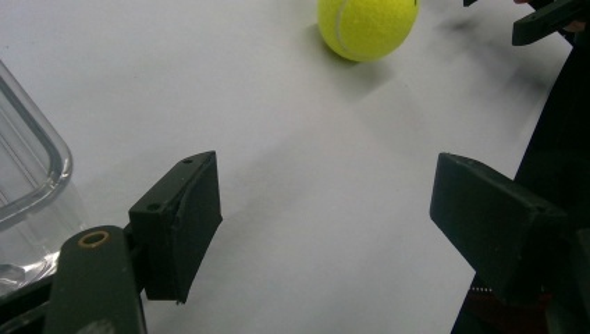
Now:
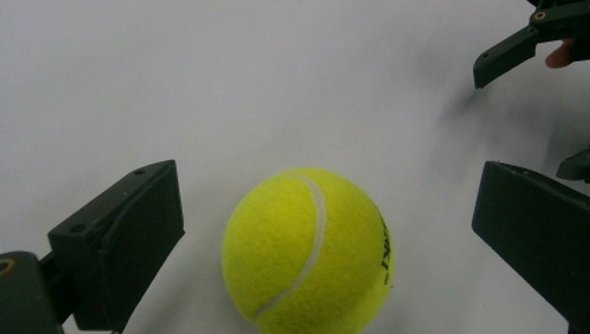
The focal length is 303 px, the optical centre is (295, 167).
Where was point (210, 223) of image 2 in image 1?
[300, 13]
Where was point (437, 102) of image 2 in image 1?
[445, 20]
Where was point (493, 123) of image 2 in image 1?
[483, 45]
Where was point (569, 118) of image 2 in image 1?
[539, 65]
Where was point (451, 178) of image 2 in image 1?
[450, 59]
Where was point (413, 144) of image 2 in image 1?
[427, 32]
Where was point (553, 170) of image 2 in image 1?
[522, 84]
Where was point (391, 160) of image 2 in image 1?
[412, 34]
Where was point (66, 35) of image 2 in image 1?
out of view
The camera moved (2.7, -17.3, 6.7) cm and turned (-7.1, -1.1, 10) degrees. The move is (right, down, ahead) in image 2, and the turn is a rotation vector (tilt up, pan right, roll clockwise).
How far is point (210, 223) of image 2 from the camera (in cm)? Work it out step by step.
Same point in image 1: (300, 13)
Lens distortion: small
Corrected for the turn = (300, 13) rotated by (7.1, 1.1, -10) degrees = (274, -36)
Disparity in y = -36 - 223 = -259 px
Pixels from centre = -36 - 167 = -203 px
Depth = (focal length * move down - pixels from centre * move ahead) / disparity = (303 * (-17.3) - (-203) * 6.7) / (-259) = (-5241.9 - (-1360.1)) / (-259) = -3881.8 / (-259) = 15.0 cm
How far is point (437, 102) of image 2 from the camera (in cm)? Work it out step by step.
Same point in image 1: (445, 20)
Lens distortion: small
Corrected for the turn = (445, 20) rotated by (7.1, 1.1, -10) degrees = (431, -59)
Disparity in y = -59 - 102 = -161 px
Pixels from centre = -59 - 167 = -226 px
Depth = (focal length * move down - pixels from centre * move ahead) / disparity = (303 * (-17.3) - (-226) * 6.7) / (-161) = (-5241.9 - (-1514.2)) / (-161) = -3727.7 / (-161) = 23.2 cm
